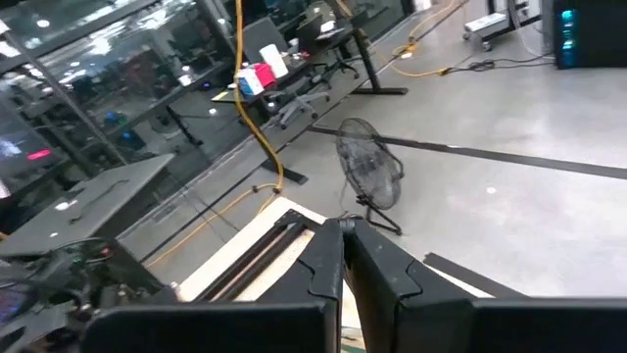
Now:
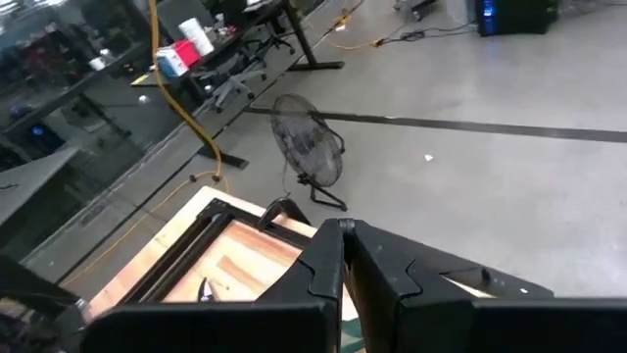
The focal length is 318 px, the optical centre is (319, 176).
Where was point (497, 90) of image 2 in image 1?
[573, 126]
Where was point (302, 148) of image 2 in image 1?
[363, 170]
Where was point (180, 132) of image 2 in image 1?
[246, 145]
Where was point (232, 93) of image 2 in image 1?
[297, 112]
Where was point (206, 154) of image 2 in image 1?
[268, 167]
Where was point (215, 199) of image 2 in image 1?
[290, 209]
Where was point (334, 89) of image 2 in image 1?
[396, 115]
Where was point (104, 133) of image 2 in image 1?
[179, 141]
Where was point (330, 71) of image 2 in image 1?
[393, 96]
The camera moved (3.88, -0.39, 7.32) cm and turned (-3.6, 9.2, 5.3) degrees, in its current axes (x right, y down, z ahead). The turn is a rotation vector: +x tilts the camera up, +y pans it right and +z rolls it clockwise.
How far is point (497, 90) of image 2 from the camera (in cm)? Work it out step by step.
Same point in image 1: (573, 126)
Lens distortion: small
With the camera's turn undone = (573, 126) rotated by (3.6, -9.2, -5.3) degrees = (495, 92)
Disparity in x = 495 - 497 = -2 px, too small to triangulate
Depth by eye ≈ 191.7 cm
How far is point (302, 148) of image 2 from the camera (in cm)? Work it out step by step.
Same point in image 1: (363, 170)
Lens distortion: small
With the camera's turn undone = (363, 170) rotated by (3.6, -9.2, -5.3) degrees = (310, 148)
Disparity in x = 310 - 302 = 8 px, too small to triangulate
Depth by eye ≈ 167.3 cm
